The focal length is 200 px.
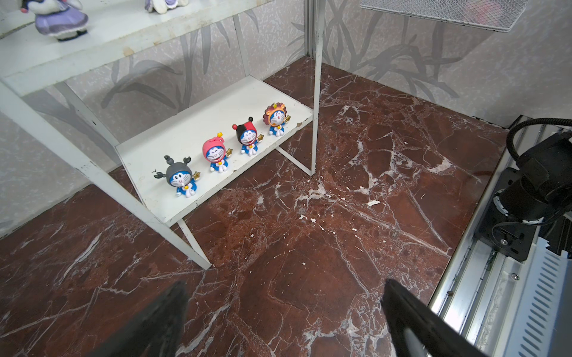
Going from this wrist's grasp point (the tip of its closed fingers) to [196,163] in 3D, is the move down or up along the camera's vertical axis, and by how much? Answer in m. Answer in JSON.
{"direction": "up", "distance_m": 0.071}

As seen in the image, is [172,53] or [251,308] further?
[172,53]

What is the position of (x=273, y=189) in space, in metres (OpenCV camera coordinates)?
(-0.026, 0.027, 0.464)

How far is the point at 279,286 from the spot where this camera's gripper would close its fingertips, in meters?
0.28

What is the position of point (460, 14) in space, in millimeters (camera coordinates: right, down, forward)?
(387, -337, 442)

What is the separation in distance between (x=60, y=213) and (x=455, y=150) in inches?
37.78

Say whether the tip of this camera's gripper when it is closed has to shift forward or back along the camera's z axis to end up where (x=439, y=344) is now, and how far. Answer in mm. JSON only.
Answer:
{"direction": "back", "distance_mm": 33}

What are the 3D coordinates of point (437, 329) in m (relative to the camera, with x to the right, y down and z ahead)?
(0.048, 0.045, 0.064)

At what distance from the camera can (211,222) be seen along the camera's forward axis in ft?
1.41

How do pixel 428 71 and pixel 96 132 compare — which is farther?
pixel 428 71

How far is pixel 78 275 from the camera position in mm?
386

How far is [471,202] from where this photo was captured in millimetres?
407

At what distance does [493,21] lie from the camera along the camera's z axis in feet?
1.36

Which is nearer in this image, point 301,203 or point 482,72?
point 301,203

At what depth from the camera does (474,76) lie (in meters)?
0.56

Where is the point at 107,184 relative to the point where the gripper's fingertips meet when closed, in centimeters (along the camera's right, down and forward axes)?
(-15.9, -4.5, 8.7)

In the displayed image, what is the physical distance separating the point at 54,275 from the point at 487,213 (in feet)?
2.75

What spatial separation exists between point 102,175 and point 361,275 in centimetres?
37.3

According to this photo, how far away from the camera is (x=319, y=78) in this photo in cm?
30.5

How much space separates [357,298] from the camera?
327mm

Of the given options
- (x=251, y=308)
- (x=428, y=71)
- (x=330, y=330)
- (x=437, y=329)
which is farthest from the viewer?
(x=428, y=71)

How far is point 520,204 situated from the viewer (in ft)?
1.17

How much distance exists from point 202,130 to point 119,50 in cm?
21.0

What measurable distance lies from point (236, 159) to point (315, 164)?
0.20 meters

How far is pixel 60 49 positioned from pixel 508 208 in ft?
2.05

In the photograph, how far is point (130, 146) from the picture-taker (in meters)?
0.34

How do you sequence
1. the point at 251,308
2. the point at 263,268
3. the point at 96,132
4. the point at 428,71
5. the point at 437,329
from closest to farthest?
the point at 437,329 → the point at 251,308 → the point at 263,268 → the point at 96,132 → the point at 428,71
